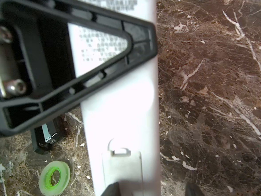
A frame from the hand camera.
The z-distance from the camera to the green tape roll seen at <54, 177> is 26.3 cm.
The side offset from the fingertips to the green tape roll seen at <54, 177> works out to 16.9 cm to the left.
